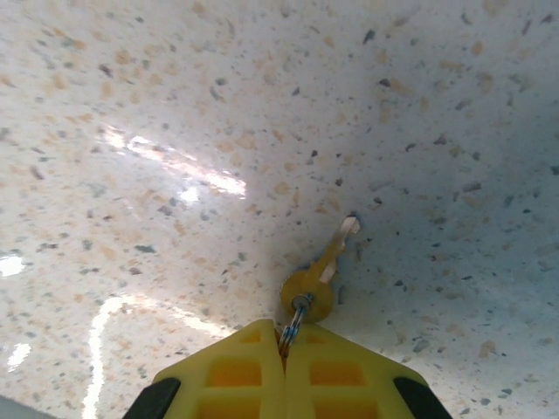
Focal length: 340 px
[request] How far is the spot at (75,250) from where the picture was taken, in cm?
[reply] 9.8
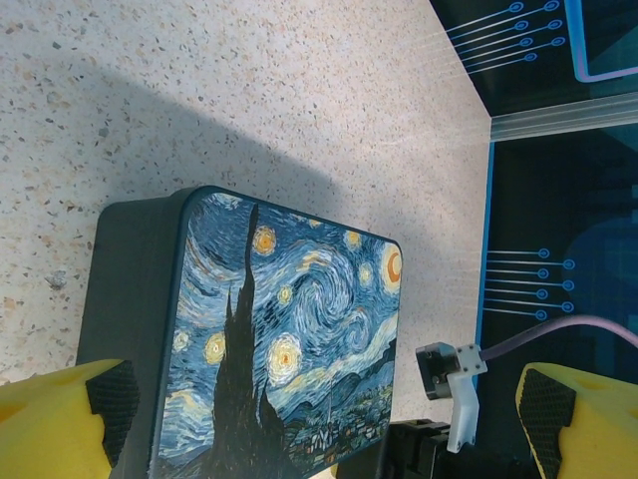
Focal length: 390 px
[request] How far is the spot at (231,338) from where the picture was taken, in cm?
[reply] 15.1
